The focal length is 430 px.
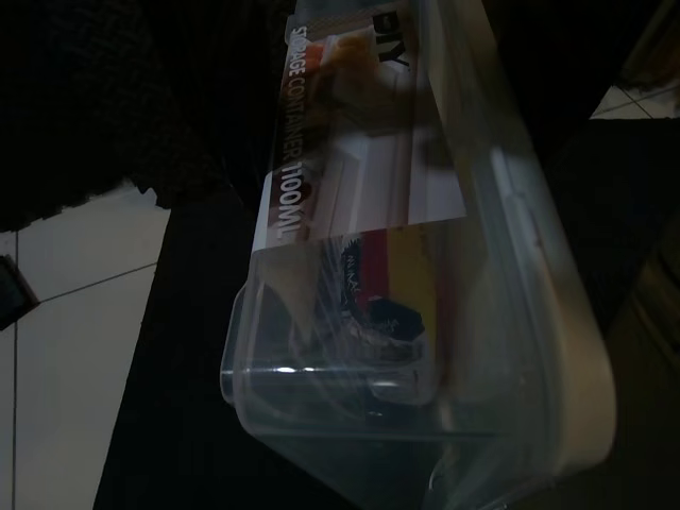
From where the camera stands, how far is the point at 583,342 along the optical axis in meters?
0.069

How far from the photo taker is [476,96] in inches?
3.18

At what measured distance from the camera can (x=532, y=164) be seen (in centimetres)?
7.2

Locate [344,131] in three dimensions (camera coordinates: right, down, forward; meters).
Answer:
(0.001, -0.025, 0.090)

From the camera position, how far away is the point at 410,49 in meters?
0.104

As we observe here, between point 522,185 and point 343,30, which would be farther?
point 343,30

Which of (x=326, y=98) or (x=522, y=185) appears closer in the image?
(x=522, y=185)

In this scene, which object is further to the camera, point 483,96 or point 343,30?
point 343,30

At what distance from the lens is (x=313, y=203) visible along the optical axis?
80 mm

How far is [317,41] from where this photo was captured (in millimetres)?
115

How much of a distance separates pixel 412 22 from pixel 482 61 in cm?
3.5

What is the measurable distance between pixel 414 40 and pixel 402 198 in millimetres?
51

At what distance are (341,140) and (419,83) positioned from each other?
2.3 centimetres

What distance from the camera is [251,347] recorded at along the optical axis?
2.92 inches

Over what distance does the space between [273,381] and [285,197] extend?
0.034 m

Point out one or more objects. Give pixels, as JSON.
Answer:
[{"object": "clear plastic storage container", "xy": [425, 266]}]

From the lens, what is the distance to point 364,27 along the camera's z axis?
115mm

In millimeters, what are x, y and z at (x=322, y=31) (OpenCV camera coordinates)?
(-5, -60, 118)
